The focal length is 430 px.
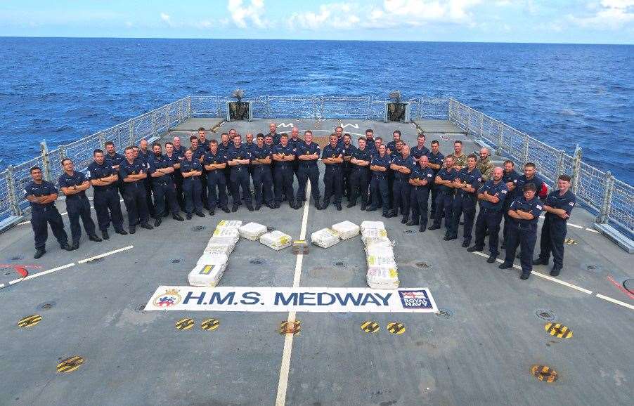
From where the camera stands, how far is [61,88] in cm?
6594

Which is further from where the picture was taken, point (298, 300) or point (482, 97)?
point (482, 97)

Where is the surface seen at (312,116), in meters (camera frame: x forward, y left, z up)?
(25.03, 0.26, 4.97)

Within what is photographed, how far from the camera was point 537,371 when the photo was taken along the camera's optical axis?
6.05m

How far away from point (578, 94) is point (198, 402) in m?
74.5

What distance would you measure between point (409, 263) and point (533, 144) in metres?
8.34

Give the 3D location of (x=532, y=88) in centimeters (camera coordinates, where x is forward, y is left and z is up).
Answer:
(7288, -3618, 1930)

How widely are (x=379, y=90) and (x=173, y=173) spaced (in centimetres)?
5589

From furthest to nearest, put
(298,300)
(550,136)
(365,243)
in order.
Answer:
(550,136) > (365,243) > (298,300)

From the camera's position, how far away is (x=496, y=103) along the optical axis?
2180 inches

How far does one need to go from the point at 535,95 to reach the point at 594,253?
62.5 meters

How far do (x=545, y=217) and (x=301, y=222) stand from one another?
5.64m

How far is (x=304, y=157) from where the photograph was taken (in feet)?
38.5

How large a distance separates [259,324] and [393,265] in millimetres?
2883

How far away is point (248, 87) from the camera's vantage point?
6850 cm

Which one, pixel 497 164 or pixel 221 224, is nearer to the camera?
pixel 221 224

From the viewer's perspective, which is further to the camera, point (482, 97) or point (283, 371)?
point (482, 97)

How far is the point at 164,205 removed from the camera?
11.5m

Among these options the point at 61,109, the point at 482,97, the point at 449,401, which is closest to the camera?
the point at 449,401

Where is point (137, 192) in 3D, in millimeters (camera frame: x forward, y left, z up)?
(10609, 4390, 249)

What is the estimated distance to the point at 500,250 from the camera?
9906 millimetres

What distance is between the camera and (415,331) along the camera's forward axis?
689cm

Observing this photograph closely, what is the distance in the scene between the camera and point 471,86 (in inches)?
2911
